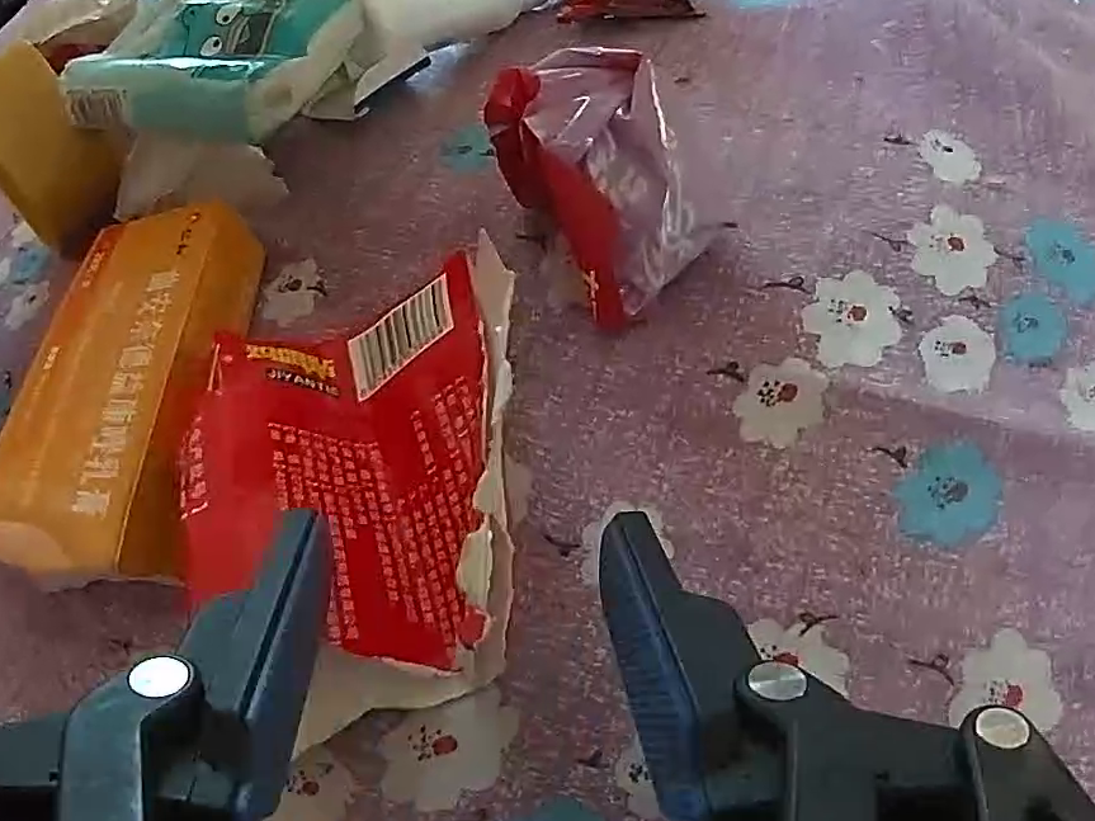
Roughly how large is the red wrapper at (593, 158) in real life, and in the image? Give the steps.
Physical size ≈ 5.8 cm
Endpoints: (549, 54), (653, 300)
Apparent size = √((653 - 549)² + (300 - 54)²) = 267 px
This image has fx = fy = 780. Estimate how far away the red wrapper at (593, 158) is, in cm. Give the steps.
Depth = focal length × physical size / apparent size = 780 × 5.8 / 267 = 16.9 cm
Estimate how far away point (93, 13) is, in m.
0.228
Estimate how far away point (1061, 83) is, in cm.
17.8
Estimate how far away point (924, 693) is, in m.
0.105
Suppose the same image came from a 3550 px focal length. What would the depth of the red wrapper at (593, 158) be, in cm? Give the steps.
Depth = focal length × physical size / apparent size = 3550 × 5.8 / 267 = 77.1 cm
